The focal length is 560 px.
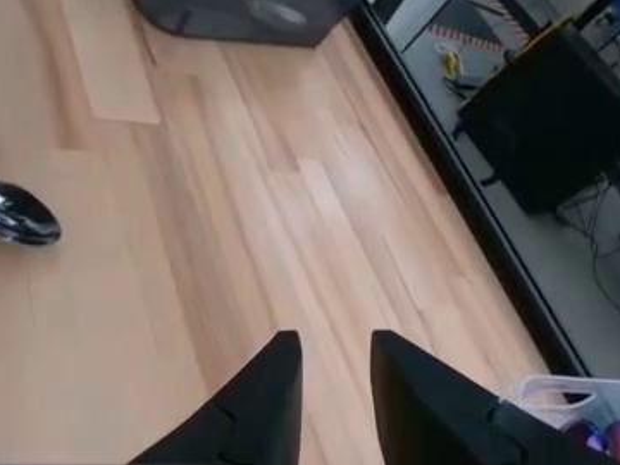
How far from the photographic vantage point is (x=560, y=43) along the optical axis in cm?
216.0

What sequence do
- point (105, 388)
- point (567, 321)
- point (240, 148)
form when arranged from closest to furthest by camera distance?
point (105, 388) → point (240, 148) → point (567, 321)

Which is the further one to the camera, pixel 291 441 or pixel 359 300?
pixel 359 300

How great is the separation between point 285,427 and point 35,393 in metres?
0.182

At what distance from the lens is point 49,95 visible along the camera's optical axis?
1.001 ft

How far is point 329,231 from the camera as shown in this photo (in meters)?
0.370

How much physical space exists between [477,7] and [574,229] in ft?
5.951

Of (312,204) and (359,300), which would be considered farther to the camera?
(312,204)

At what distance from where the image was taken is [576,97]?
2.177 m

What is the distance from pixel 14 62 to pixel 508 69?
90.85 inches

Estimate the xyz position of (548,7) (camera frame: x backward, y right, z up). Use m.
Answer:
(-4.341, 1.802, 1.697)

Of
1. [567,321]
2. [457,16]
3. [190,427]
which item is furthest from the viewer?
[457,16]

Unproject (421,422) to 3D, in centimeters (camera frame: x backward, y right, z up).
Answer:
(-8.2, 1.6, -2.8)

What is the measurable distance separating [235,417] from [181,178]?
10.64 inches

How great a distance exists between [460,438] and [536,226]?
254.8 centimetres

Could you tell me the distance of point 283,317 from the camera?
30.7cm

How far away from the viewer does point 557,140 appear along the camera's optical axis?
226.3 centimetres

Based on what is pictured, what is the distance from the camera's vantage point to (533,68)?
7.369 ft

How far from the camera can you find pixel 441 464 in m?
0.076

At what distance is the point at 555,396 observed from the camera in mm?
318

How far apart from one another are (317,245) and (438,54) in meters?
2.799

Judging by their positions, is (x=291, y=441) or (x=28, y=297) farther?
(x=28, y=297)

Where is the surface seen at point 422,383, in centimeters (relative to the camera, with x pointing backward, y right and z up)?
(-8.3, 1.7, -2.3)
